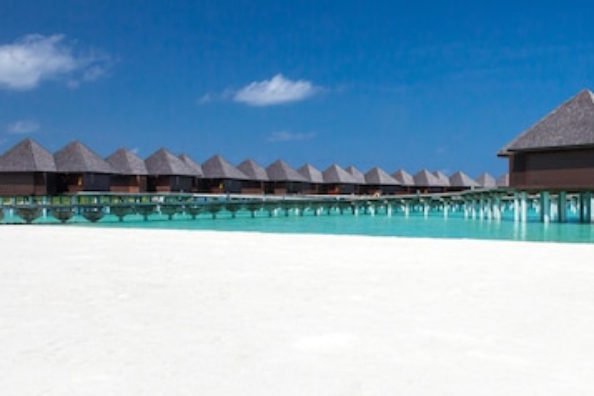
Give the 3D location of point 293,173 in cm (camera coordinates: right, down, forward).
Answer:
(-28, -241, 6467)

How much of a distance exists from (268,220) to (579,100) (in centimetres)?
2227

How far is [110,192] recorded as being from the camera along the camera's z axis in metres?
52.2

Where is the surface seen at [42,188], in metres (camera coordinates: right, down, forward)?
(-17.96, -0.59, 47.20)

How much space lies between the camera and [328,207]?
54339 mm

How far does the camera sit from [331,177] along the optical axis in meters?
67.6

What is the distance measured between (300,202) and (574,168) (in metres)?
23.8

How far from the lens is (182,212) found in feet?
148

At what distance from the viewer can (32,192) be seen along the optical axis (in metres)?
47.0

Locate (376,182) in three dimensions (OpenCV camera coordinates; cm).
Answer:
(868, -173, 6914)

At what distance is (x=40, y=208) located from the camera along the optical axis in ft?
111

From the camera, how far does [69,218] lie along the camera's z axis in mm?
36665

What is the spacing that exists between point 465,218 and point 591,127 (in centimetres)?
1785

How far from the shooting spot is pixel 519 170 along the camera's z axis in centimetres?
3091

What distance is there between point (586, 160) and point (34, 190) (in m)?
36.8

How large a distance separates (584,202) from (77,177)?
36.0 m

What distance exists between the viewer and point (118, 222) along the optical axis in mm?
40237
